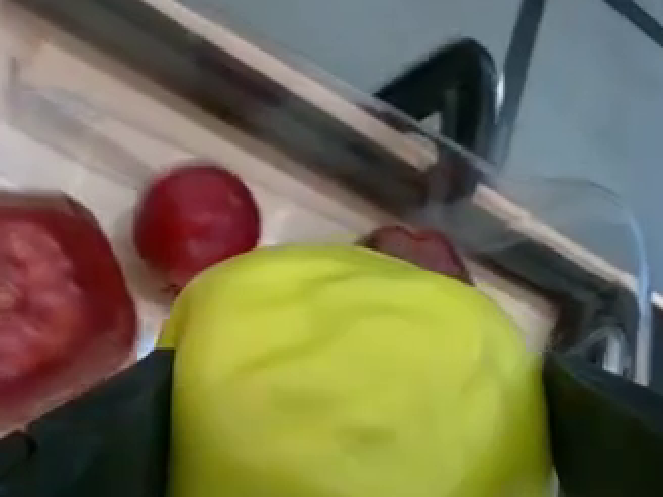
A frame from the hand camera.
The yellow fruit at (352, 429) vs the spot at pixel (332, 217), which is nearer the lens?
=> The yellow fruit at (352, 429), by the look of it.
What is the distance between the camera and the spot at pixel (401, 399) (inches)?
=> Around 3.3 inches.
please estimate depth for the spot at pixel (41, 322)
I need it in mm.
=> Approximately 165 millimeters.
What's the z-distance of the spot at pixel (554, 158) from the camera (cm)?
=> About 167.8 centimeters from the camera.
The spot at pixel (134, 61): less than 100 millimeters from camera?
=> No.
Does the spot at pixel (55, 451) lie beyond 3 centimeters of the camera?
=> Yes.
